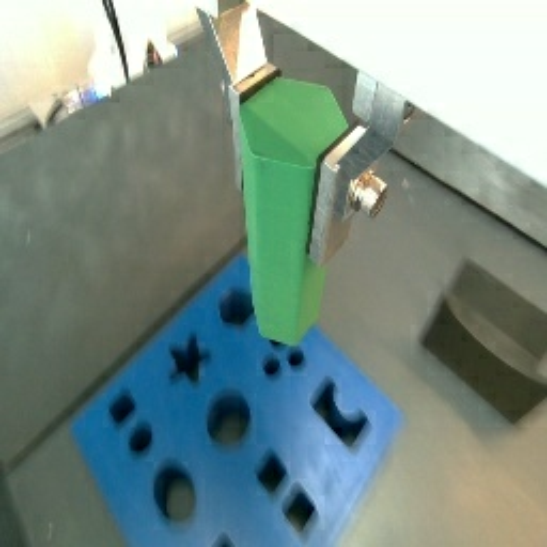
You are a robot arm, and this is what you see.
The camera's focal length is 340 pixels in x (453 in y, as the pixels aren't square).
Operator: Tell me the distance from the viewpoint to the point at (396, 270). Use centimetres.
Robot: 46.8 centimetres, roughly.
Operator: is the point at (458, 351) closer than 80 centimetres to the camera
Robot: Yes
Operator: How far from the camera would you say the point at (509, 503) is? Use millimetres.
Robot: Around 325 millimetres.
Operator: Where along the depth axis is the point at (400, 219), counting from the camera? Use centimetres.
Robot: The depth is 51.7 centimetres.
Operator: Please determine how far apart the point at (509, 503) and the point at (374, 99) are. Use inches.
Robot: 14.5 inches
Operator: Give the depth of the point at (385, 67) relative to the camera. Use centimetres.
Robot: The depth is 7.3 centimetres.
